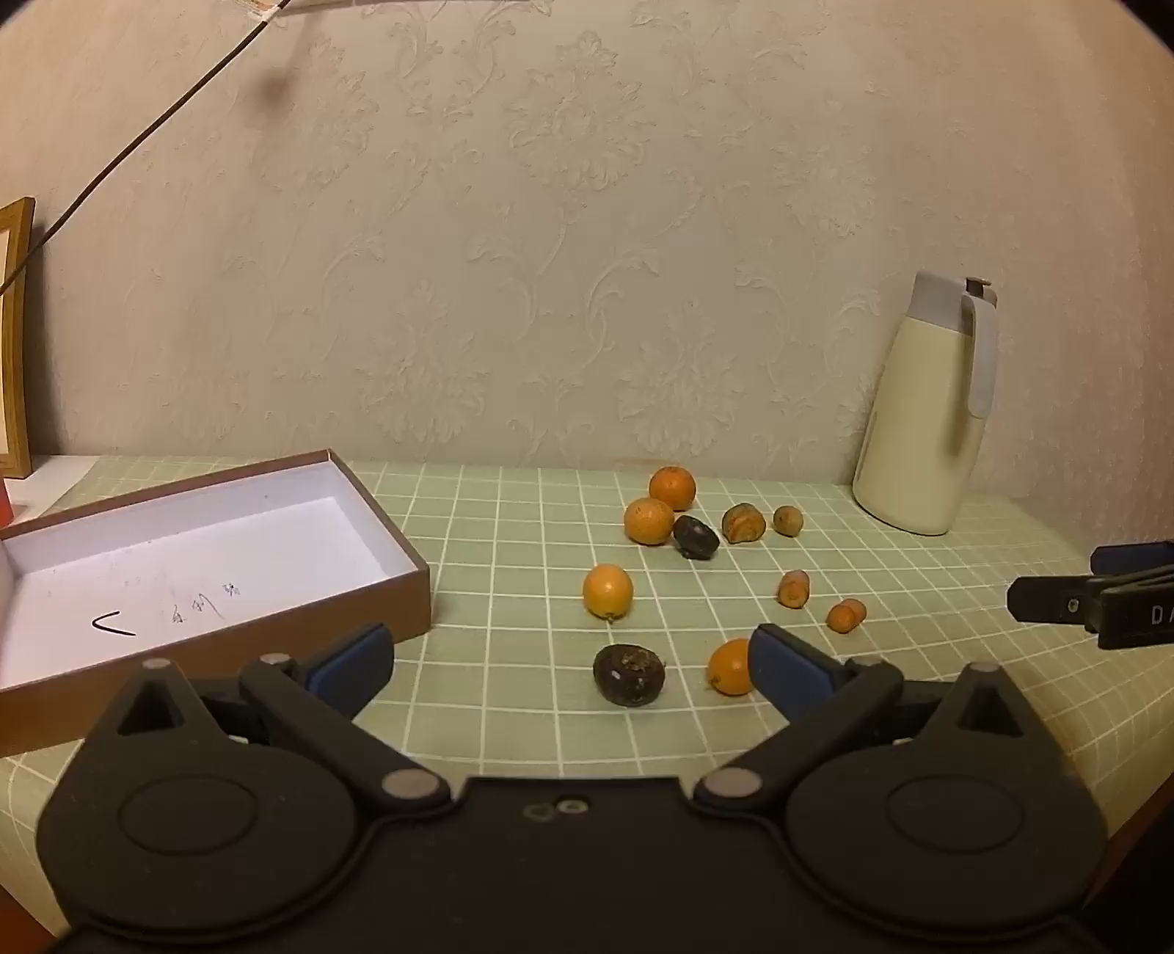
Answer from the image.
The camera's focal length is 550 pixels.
- Scanning the photo from its left edge to its right, does the centre come after or before the shallow brown box at column 226, row 568?
- After
- For a narrow frame that holds only half the photo, left or right, which half should go in so the part of the shallow brown box at column 226, row 568 is excluded?
- Right
